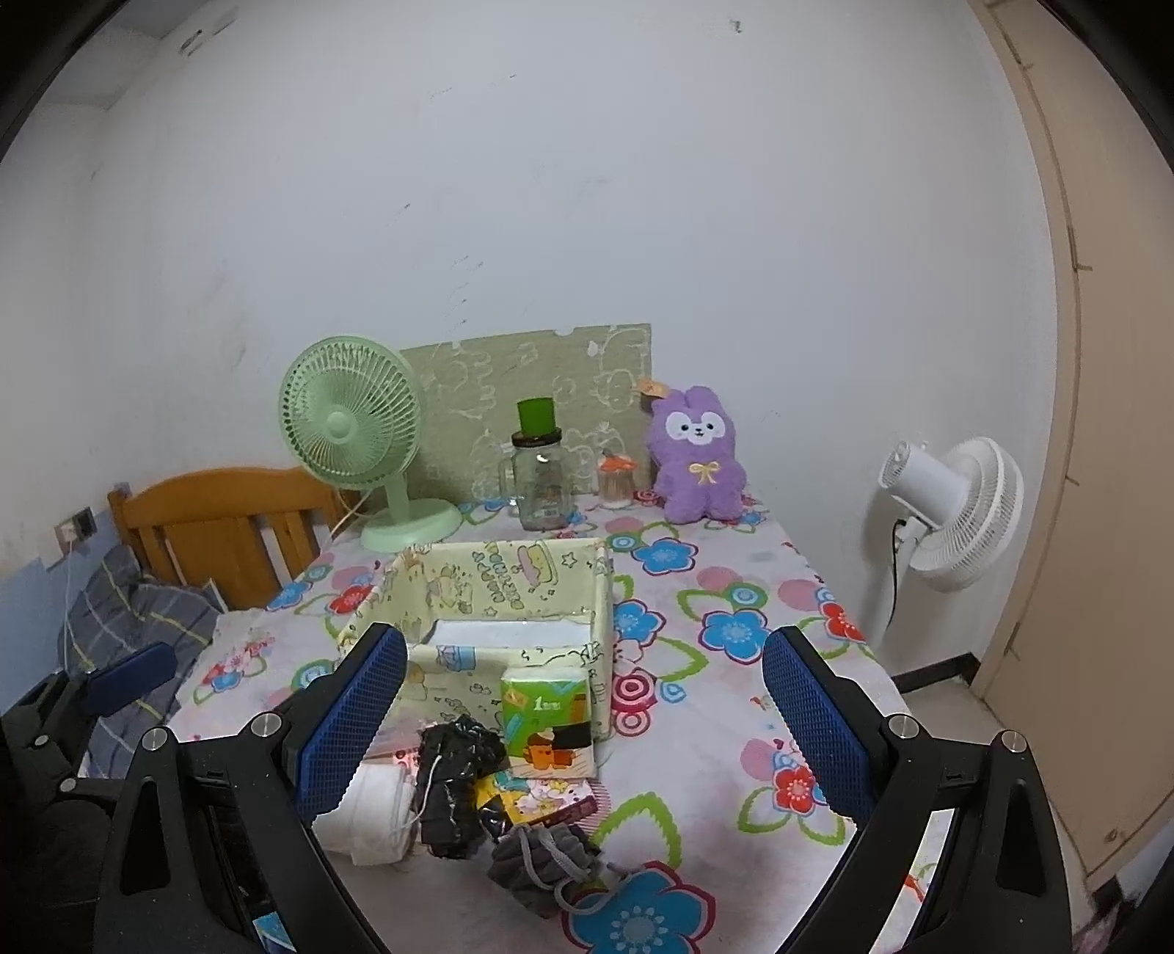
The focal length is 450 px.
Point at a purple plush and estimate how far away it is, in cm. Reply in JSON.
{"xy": [698, 455], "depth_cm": 63.3}
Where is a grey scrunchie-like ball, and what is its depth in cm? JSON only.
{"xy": [544, 859], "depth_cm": 19.1}
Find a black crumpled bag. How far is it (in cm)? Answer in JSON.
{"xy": [456, 778], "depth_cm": 23.0}
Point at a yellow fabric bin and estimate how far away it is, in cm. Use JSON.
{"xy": [470, 660], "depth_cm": 27.5}
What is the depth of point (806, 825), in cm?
20.9
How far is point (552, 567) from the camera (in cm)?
41.3
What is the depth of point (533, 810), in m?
0.23
